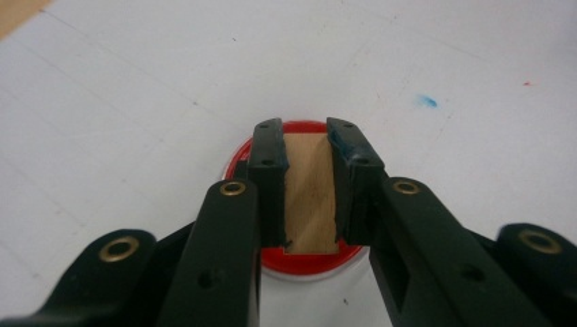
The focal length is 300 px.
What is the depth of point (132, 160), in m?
0.168
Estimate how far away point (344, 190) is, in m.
0.087
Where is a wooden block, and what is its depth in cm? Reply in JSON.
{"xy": [309, 194], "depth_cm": 9.6}
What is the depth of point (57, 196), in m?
0.162
